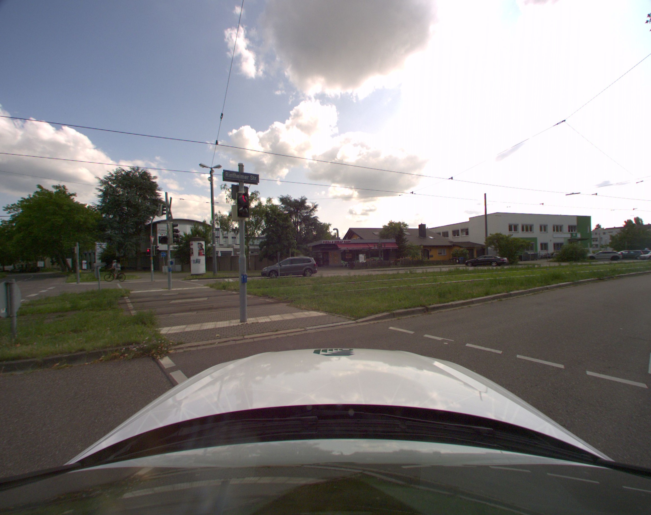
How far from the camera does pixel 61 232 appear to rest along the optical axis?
1401 inches

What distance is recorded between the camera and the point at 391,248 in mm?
42612

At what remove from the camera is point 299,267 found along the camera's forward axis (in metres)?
20.7

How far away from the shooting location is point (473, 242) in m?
47.9

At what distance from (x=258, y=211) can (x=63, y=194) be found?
27.9 metres

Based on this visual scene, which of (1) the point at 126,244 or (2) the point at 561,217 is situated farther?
(2) the point at 561,217

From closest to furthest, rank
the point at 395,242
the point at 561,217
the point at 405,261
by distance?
the point at 405,261, the point at 395,242, the point at 561,217

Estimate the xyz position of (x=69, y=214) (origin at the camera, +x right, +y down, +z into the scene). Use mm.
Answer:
(-35328, -5524, 33096)

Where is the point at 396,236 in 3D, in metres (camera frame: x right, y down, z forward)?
(10.49, -3.05, 38.37)

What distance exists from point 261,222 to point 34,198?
125ft

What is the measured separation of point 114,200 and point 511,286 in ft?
171

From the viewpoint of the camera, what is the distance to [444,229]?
196 ft

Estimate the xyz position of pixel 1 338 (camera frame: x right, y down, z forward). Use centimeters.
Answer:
(-572, 141, 425)

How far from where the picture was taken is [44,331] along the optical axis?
4971mm

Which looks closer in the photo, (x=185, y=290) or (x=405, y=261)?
(x=185, y=290)

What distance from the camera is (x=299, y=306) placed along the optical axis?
7.20 metres

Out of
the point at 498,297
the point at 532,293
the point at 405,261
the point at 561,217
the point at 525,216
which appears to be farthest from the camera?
the point at 561,217

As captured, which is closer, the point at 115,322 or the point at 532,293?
the point at 115,322

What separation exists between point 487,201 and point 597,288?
3470cm

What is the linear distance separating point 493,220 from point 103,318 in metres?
56.8

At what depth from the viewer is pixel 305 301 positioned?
7.65 metres

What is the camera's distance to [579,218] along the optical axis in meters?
54.2

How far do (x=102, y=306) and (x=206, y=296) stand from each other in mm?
3208
